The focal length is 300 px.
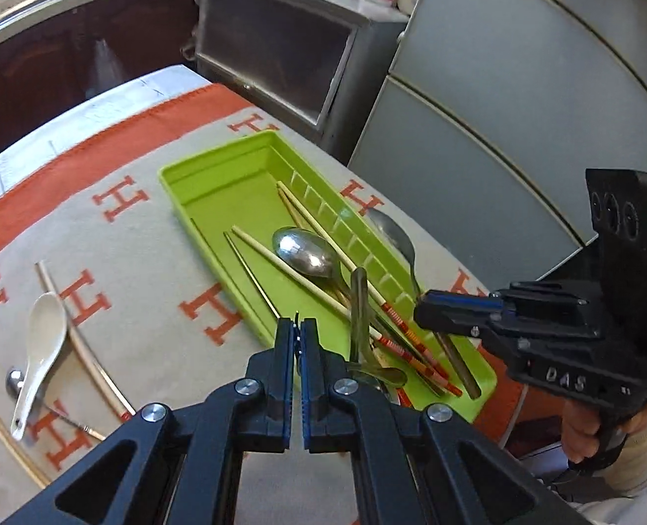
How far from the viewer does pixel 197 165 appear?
0.233m

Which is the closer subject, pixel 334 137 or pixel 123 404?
pixel 123 404

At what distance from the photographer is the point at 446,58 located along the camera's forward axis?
17.19 inches

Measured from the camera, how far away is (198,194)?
254mm

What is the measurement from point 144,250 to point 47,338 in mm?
116

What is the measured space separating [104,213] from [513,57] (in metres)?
0.631

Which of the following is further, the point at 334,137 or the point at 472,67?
the point at 334,137

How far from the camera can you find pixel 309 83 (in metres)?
0.644

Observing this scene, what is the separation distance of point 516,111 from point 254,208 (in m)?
0.494

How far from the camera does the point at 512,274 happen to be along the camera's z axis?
23.98 inches

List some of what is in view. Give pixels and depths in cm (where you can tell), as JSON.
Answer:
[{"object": "grey fridge", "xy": [528, 107], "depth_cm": 39.5}, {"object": "steel spoon", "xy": [306, 255], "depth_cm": 24.3}, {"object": "metal fork", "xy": [358, 319]}, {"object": "lime green tray", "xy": [217, 181], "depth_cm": 26.1}, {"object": "low cabinet", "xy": [277, 48], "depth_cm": 62.2}, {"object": "white ceramic spoon", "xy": [42, 343]}]

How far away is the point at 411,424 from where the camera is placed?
0.073 metres

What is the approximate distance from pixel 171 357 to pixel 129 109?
1.063ft

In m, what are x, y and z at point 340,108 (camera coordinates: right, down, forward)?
(0.045, -0.363, 0.654)

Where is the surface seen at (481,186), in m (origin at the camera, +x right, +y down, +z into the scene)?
(0.330, -0.150, 0.551)

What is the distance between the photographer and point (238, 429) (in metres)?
0.069

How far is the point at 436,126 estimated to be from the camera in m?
0.540

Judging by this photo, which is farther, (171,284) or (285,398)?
(171,284)
